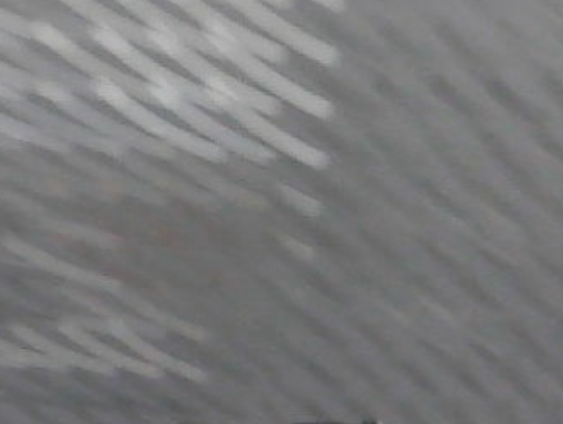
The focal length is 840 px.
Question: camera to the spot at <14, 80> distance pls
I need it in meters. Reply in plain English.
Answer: The depth is 0.253 m.

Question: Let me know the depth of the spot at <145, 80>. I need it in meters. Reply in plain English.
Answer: Maybe 0.252 m.

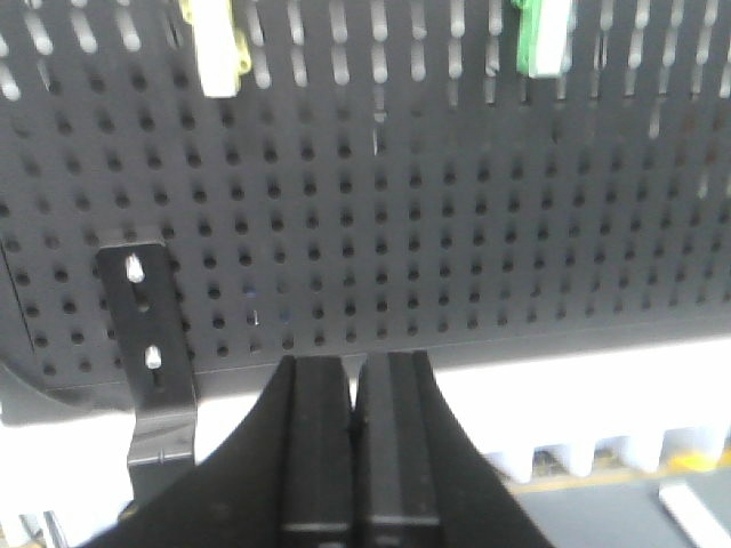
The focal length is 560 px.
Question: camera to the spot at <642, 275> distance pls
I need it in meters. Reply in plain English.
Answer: The depth is 0.294 m.

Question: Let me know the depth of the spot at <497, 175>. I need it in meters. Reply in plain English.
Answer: Maybe 0.261 m.

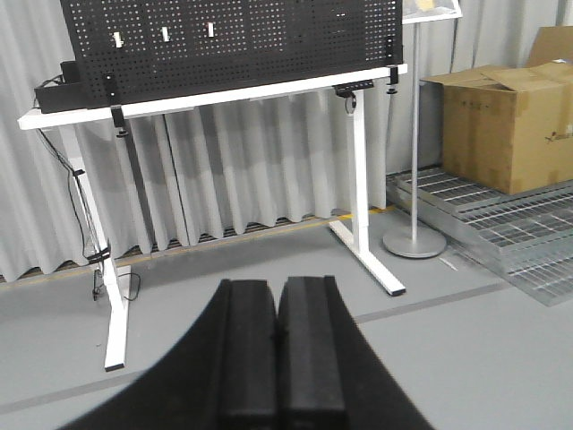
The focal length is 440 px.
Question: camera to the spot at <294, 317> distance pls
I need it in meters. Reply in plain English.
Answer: The depth is 0.102 m.

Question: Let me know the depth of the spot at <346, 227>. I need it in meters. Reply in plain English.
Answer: Maybe 2.272 m.

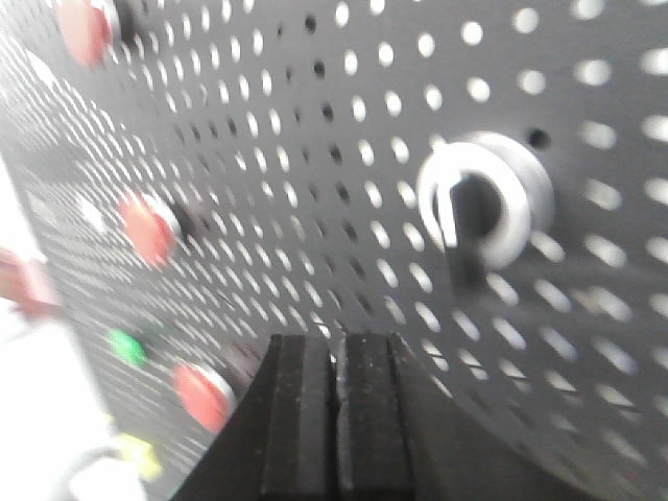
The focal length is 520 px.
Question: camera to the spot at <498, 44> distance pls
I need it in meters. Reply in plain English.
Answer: The depth is 0.151 m.

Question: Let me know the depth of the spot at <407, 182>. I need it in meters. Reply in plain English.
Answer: Maybe 0.190 m.

